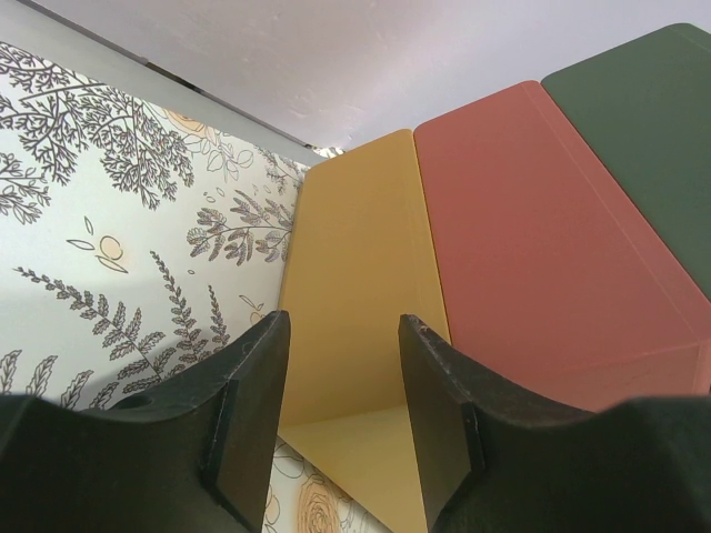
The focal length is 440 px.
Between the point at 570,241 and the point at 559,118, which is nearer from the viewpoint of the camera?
the point at 570,241

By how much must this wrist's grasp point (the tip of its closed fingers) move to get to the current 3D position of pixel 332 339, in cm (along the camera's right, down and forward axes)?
(-0.4, 0.8, 1.8)

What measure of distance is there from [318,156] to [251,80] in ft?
0.485

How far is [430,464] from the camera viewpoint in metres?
0.098

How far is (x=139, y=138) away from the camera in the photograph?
14.9 centimetres

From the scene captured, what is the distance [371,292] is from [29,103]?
124 mm

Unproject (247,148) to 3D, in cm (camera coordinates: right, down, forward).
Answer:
(-5.2, -6.3, 22.5)

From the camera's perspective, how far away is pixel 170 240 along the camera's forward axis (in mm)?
149

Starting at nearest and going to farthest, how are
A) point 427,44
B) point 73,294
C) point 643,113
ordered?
point 73,294 < point 643,113 < point 427,44

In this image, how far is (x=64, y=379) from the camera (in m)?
0.100

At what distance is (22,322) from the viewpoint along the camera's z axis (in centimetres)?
9.5

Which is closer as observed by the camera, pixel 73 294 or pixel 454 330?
pixel 73 294

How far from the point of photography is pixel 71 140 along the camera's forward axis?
0.122m

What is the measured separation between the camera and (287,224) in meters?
0.243

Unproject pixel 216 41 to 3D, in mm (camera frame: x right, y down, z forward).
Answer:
(-60, -106, 199)

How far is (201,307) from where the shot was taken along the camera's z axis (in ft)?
0.506

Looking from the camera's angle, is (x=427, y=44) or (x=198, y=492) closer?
(x=198, y=492)

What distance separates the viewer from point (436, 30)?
0.286 m

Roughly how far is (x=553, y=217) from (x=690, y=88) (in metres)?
0.084

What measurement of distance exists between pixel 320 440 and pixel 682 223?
0.466 feet

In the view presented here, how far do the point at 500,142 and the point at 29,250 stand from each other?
7.26 inches

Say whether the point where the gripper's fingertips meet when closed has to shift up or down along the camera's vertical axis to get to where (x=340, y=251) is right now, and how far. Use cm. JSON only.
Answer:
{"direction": "up", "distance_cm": 2.7}

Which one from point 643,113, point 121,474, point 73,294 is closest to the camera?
point 121,474

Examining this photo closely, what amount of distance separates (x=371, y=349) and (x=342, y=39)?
0.612ft

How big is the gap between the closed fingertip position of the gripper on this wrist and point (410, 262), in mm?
44

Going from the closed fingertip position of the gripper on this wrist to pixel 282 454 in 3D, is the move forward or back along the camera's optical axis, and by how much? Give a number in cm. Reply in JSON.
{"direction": "forward", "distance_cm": 2.6}

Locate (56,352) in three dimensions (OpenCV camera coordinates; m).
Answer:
(-0.068, 0.019, 0.100)
